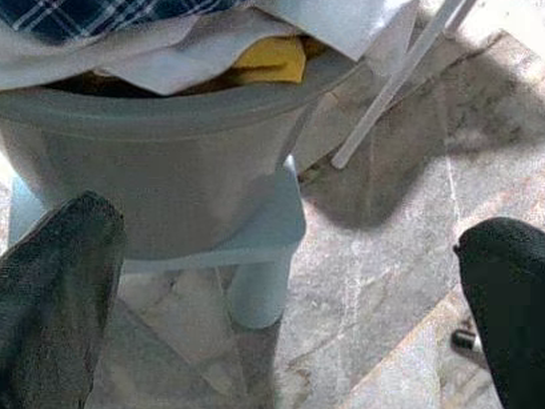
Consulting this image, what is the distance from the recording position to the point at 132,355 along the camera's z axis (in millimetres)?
750

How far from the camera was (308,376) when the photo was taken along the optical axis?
78.1cm

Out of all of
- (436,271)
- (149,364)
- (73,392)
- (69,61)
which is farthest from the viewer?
(436,271)

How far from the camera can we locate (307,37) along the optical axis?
0.25m

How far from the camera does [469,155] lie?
3.303 feet

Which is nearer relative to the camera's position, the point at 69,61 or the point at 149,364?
the point at 69,61

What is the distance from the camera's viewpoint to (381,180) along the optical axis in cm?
94.7

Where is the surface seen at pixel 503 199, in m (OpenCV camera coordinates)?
(0.413, -0.009, 0.979)

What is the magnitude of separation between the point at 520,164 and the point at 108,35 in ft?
3.16

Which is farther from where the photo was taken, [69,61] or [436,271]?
[436,271]

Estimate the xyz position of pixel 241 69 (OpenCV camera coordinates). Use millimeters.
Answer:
(-14, -61, 248)

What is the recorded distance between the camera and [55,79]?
0.22m

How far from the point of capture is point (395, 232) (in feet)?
2.98

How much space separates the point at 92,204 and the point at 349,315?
77.4 centimetres

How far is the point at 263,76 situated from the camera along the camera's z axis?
24.7cm

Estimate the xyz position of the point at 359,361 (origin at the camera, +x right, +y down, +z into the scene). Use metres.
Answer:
(0.129, 0.235, 0.804)

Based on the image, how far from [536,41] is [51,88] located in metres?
1.18

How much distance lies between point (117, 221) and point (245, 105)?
5.99 inches

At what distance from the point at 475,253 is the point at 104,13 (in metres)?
0.16

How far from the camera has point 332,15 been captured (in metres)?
0.23

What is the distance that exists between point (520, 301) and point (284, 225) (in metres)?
0.48

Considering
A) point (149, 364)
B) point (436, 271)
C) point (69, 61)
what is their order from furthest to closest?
point (436, 271)
point (149, 364)
point (69, 61)
